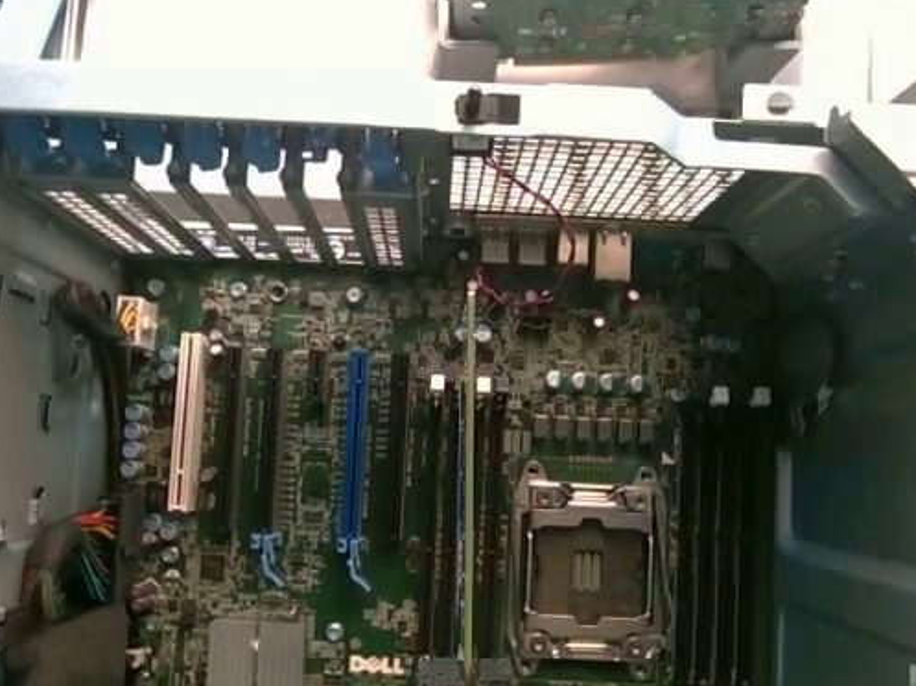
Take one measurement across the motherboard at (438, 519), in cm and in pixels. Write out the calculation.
Actual size ≈ 30.6 cm
Edge pixels: (141, 535), (771, 502)
Size in pixels = √((771 − 141)² + (535 − 502)²) = 631 px
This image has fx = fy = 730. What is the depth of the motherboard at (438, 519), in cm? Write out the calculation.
Depth = focal length × actual size / size in pixels = 730 × 30.6 / 631 = 35.4 cm
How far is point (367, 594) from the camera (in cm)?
35.2
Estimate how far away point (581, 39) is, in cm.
35.4
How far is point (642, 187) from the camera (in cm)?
29.1
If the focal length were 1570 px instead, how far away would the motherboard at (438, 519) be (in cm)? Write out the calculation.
Depth = focal length × actual size / size in pixels = 1570 × 30.6 / 631 = 76.1 cm
